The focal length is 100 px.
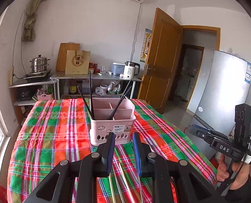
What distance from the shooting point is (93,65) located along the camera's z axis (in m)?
1.492

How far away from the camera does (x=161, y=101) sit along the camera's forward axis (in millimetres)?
1997

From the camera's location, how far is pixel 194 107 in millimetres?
2497

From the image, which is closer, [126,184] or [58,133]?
[126,184]

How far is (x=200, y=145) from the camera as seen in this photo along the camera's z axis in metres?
0.836

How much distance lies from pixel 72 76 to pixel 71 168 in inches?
48.93

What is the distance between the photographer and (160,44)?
53.58 inches

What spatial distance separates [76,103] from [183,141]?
0.622 metres

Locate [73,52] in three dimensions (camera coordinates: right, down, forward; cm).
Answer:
(-64.4, -61.8, 108.1)

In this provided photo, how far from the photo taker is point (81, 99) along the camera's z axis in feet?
2.069

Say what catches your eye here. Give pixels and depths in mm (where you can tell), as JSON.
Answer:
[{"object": "steamer pot", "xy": [40, 62]}, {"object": "plaid tablecloth", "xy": [58, 133], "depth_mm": 326}, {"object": "fridge", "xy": [223, 95]}, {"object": "kettle", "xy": [130, 69], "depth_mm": 1332}, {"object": "metal shelf", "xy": [95, 76], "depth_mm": 1256}, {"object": "wooden door", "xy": [161, 66], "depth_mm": 1568}]

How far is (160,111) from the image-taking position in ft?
7.066

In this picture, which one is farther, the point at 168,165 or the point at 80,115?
the point at 80,115

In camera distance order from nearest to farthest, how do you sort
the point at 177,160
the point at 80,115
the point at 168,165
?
the point at 168,165 → the point at 177,160 → the point at 80,115

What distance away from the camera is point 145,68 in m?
1.437

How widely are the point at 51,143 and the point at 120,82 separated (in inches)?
60.67

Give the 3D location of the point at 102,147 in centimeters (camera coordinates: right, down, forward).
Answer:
(-2.2, 4.3, 9.0)

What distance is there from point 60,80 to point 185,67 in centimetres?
379.6
